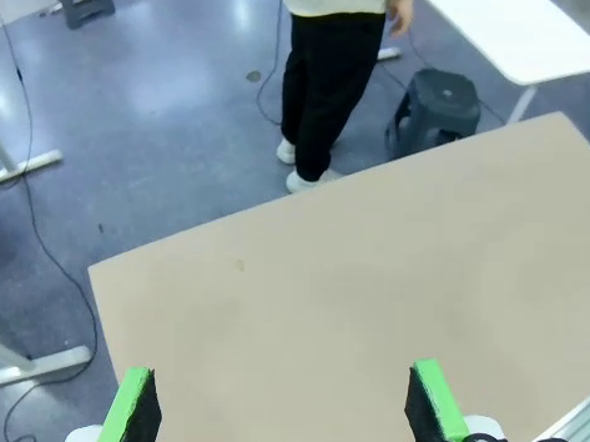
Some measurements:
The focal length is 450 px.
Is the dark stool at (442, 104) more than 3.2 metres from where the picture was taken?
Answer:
No.
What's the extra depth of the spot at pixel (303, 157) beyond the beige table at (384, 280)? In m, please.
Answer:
0.98 metres.
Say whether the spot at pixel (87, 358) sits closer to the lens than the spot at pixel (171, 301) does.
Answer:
No.
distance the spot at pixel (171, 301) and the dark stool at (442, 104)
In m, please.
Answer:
1.38 metres.
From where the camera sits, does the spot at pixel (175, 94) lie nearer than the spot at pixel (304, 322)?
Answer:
No.
